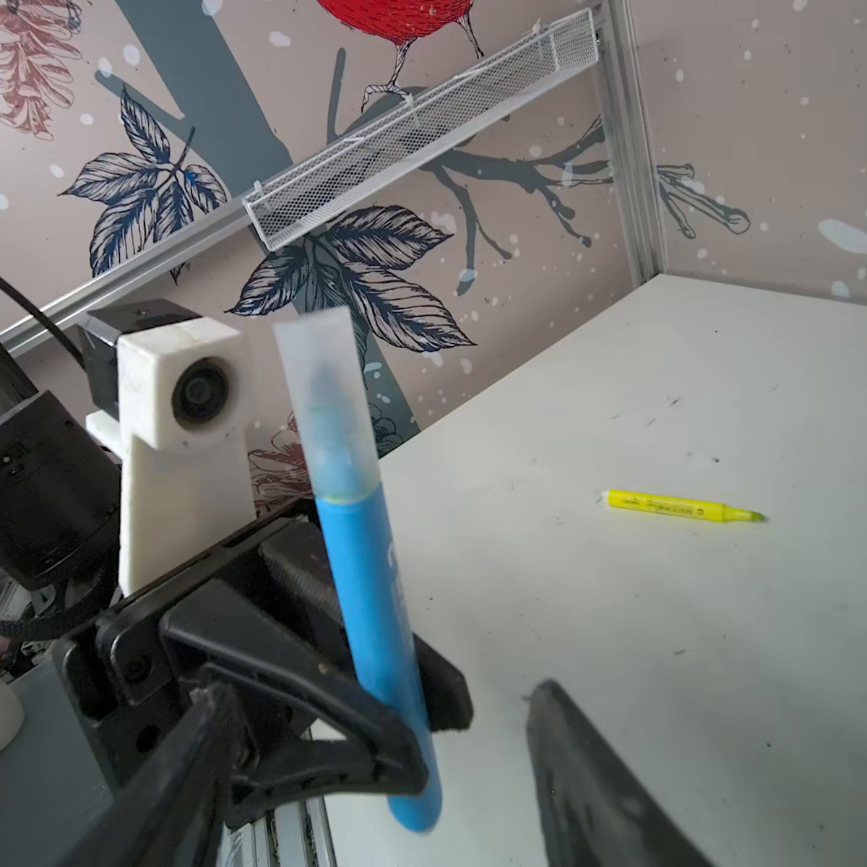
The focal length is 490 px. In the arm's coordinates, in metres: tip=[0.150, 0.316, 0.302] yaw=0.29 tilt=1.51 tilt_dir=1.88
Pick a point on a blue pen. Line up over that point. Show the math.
Blue pen: at (316, 341)
Spot straight below the gripper: below the picture
Error right in the picture ~ 0.012 m
Error up in the picture ~ 0.028 m
Picture right, in the arm's axes = (cos(yaw), sin(yaw)) = (cos(0.29), sin(0.29)) = (0.958, 0.286)
Picture up, in the arm's axes = (-sin(yaw), cos(yaw)) = (-0.286, 0.958)
Move = error right * picture right + error up * picture up = 0.012 * (0.958, 0.286) + 0.028 * (-0.286, 0.958) = (0.003, 0.030) m
Target = tip + move = (0.150, 0.316) + (0.003, 0.030) = (0.153, 0.346) m
Distance to move = sqrt(0.003**2 + 0.030**2) = 0.030 m
Lined up before moving (within 0.02 m)? 0.030 >= 0.02, so no
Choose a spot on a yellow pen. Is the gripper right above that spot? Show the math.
Yellow pen: at (633, 501)
Spot straight below the gripper: below the picture
Error right in the picture ~ 0.145 m
Error up in the picture ~ 0.302 m
Picture right, in the arm's axes = (cos(yaw), sin(yaw)) = (cos(0.29), sin(0.29)) = (0.958, 0.286)
Picture up, in the arm's axes = (-sin(yaw), cos(yaw)) = (-0.286, 0.958)
Move = error right * picture right + error up * picture up = 0.145 * (0.958, 0.286) + 0.302 * (-0.286, 0.958) = (0.053, 0.331) m
Target = tip + move = (0.150, 0.316) + (0.053, 0.331) = (0.203, 0.647) m
Distance to move = sqrt(0.053**2 + 0.331**2) = 0.335 m
Lined up (within 0.02 m)? 0.335 >= 0.02, so no
